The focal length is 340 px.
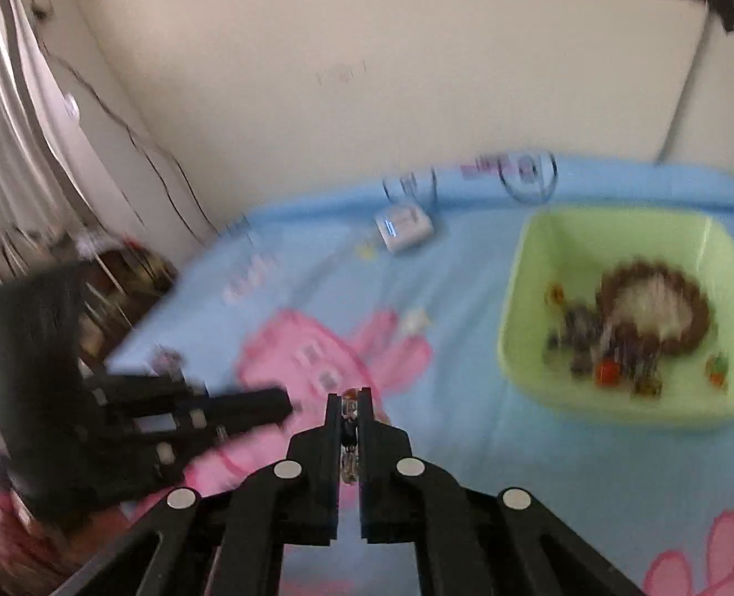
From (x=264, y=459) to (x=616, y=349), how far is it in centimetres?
25.1

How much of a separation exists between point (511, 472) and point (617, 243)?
0.188 meters

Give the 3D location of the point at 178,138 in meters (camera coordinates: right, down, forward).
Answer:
(-0.416, -0.368, 0.629)

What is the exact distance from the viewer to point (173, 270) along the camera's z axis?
2.527 ft

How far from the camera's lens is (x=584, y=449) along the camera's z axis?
14.3 cm

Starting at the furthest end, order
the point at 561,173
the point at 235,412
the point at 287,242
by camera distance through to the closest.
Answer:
the point at 287,242 → the point at 561,173 → the point at 235,412

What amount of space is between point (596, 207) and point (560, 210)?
3.1cm

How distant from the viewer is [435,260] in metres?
0.336

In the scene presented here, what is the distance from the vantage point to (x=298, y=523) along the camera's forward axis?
6.0cm

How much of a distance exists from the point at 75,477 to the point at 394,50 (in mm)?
470

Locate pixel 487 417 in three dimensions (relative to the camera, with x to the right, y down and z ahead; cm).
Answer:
(7.3, 7.0, 18.7)

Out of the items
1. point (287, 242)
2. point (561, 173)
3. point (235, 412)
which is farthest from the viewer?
point (287, 242)

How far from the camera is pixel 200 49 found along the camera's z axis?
0.429 m

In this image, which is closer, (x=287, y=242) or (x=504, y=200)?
(x=504, y=200)

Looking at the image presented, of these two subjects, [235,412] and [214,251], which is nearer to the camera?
[235,412]

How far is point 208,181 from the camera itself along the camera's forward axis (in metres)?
0.688

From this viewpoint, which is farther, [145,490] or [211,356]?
[211,356]

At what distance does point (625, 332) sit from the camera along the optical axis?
0.546ft

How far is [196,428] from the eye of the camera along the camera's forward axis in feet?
0.435

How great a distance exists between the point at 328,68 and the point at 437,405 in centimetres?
43.2

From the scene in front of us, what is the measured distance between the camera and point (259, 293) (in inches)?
17.66

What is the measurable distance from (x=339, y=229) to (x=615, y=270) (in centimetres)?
37.1

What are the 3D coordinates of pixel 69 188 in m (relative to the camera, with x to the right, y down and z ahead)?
(-0.947, -0.380, 0.752)
